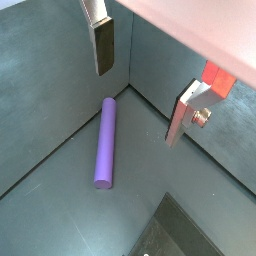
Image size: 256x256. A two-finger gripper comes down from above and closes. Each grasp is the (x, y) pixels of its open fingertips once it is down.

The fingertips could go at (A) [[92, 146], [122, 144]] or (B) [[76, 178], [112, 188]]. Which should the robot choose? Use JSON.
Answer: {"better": "A", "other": "off_balance"}

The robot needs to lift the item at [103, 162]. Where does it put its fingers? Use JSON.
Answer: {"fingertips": [[94, 142], [119, 142]]}

